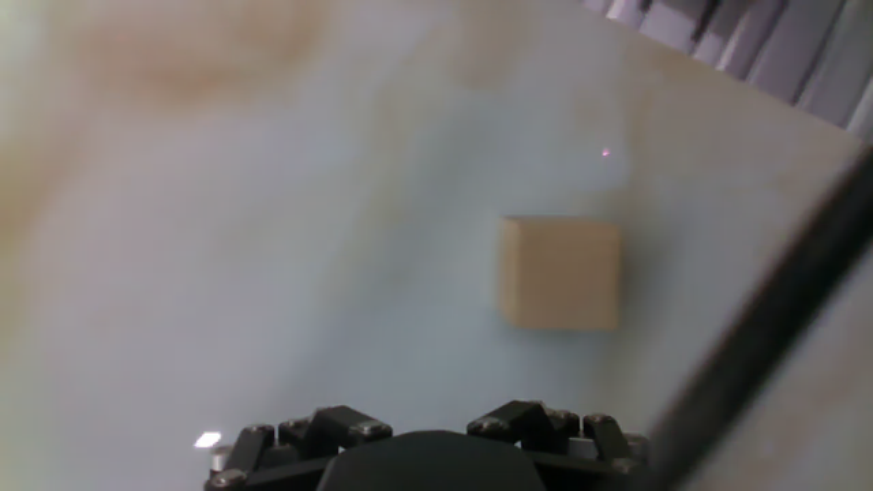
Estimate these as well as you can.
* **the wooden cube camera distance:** 11.1 inches
